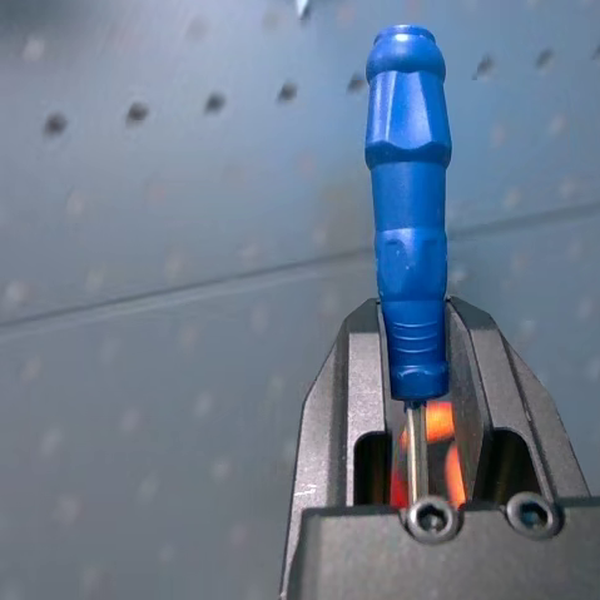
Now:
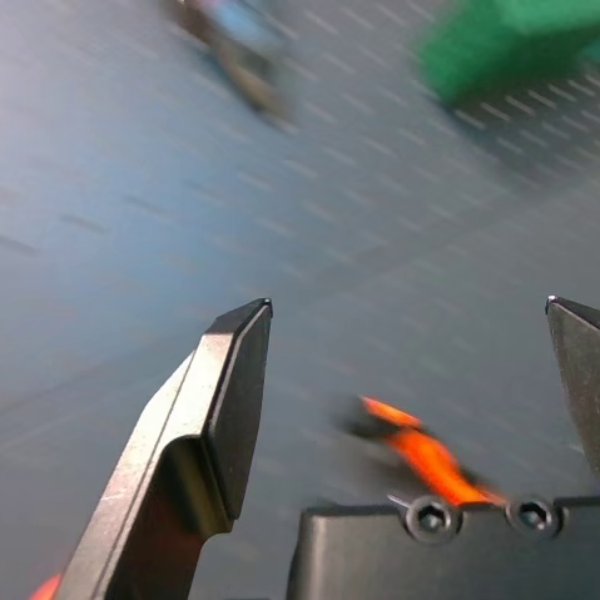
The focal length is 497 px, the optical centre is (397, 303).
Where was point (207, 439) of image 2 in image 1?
on the gripper
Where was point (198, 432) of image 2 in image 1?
on the gripper
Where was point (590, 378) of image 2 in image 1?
on the gripper
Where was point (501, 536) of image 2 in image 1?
on the gripper
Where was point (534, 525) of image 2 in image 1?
on the gripper
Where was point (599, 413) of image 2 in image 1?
on the gripper
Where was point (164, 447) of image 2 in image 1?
on the gripper
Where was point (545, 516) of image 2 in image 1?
on the gripper
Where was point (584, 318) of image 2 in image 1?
on the gripper
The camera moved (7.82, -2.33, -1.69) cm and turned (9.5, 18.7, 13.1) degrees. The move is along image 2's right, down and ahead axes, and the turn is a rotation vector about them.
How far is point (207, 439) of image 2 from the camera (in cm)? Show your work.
In image 1: it moves with the camera, so can't triangulate
Estimated depth ≈ 7.7 cm
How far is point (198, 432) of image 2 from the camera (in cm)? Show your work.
In image 1: it moves with the camera, so can't triangulate
Estimated depth ≈ 7.6 cm
